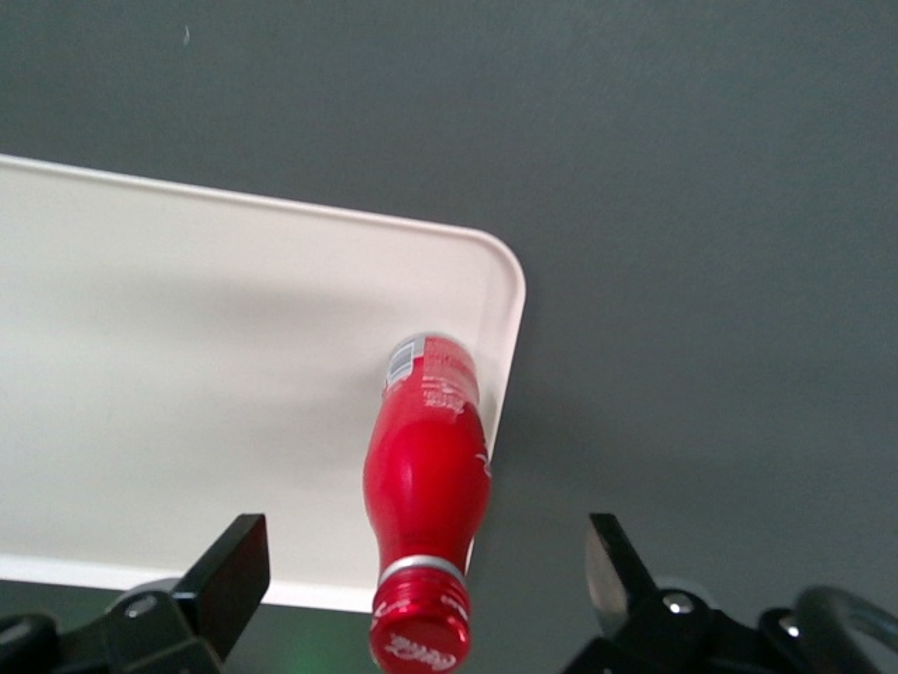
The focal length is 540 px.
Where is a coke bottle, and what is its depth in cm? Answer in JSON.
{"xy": [425, 471], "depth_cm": 19.2}
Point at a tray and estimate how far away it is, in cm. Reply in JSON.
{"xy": [169, 281], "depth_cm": 28.9}
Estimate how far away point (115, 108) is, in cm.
26.0
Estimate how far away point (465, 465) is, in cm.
20.0
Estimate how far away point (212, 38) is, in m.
0.253
